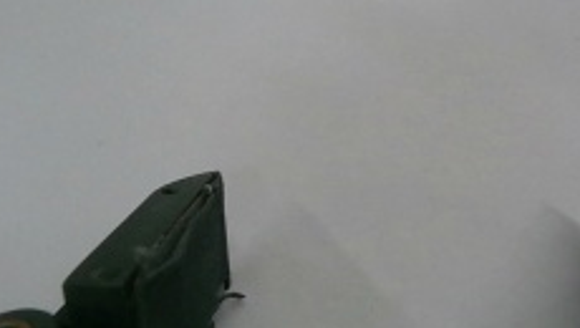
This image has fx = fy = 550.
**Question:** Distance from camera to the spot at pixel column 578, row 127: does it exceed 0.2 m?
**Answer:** no

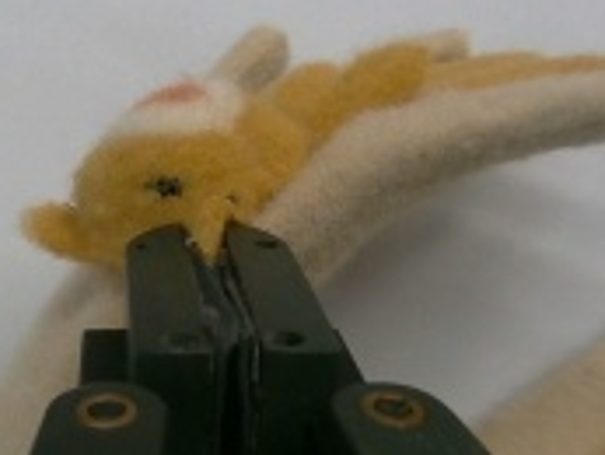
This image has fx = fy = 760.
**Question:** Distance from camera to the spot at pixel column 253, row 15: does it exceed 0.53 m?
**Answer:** no

